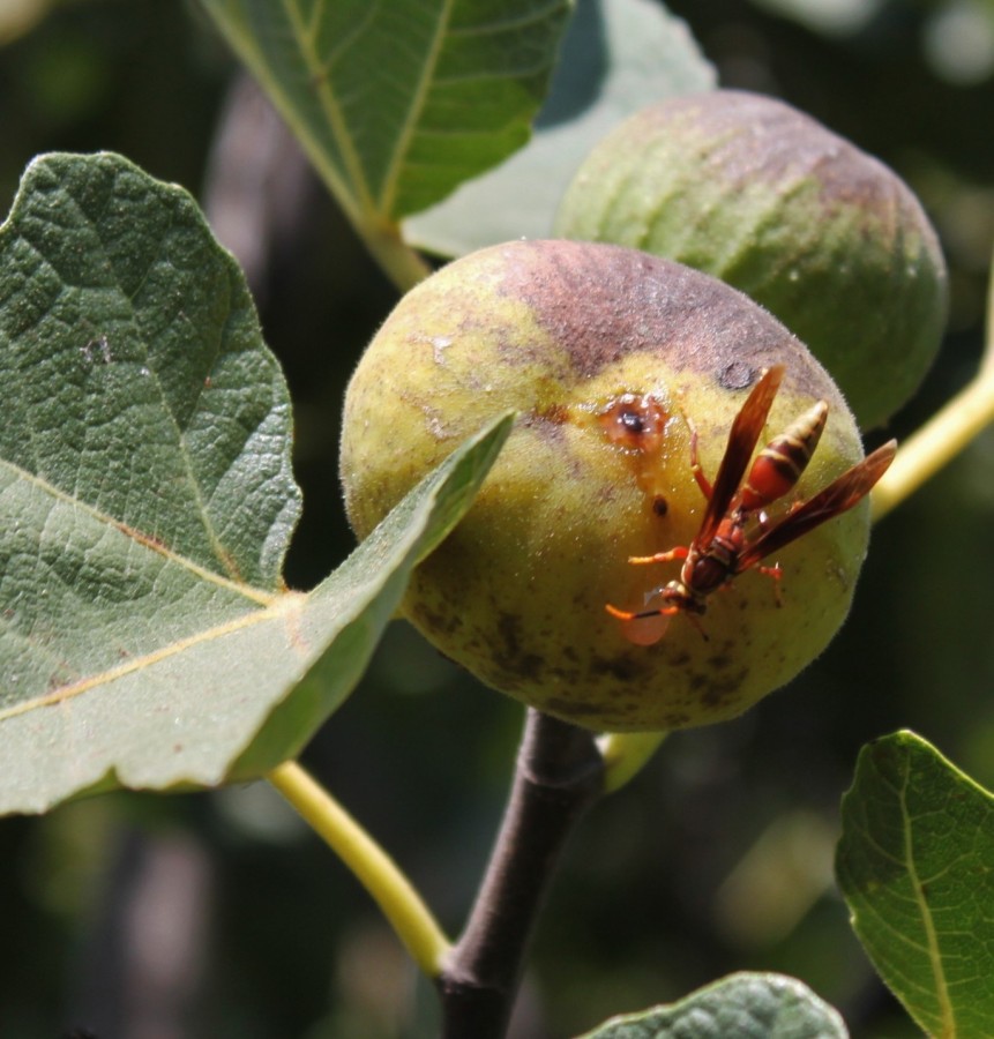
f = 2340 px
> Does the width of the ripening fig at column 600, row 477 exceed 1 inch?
yes
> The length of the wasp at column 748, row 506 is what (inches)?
0.9
